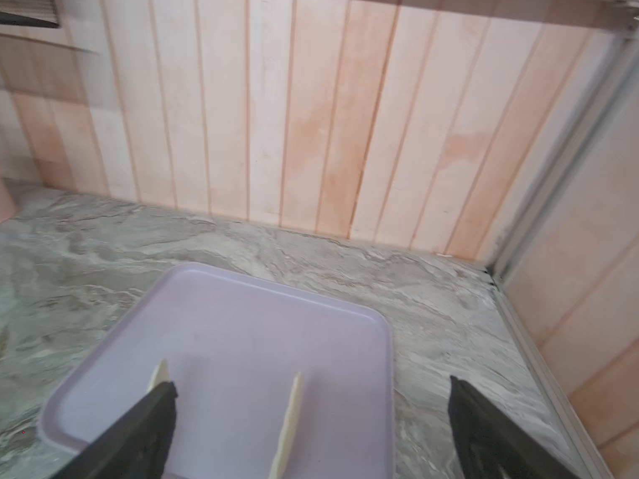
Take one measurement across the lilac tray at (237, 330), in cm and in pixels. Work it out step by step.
Real size ≈ 33.3 cm
Opposite edges: (67, 377), (391, 377)
Size in pixels = 391 − 67 = 324 px
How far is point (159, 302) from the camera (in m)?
0.364
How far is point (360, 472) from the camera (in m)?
0.244
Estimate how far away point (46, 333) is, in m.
0.315
